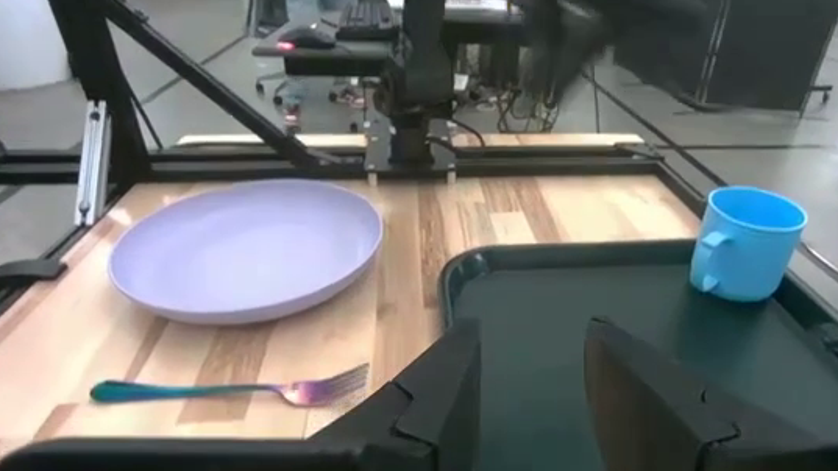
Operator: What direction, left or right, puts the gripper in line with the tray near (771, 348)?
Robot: right
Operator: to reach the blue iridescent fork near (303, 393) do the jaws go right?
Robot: no
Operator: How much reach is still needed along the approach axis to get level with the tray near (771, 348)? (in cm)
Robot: 28.8
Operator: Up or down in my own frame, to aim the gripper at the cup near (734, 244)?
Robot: down
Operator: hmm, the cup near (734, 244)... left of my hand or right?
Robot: right
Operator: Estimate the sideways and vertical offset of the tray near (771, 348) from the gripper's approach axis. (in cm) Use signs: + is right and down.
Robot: [24.1, 18.1]
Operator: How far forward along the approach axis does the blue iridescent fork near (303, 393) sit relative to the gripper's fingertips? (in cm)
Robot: 21.7
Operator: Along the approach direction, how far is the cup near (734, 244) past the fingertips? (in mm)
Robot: 340
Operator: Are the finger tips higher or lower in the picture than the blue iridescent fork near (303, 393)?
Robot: higher
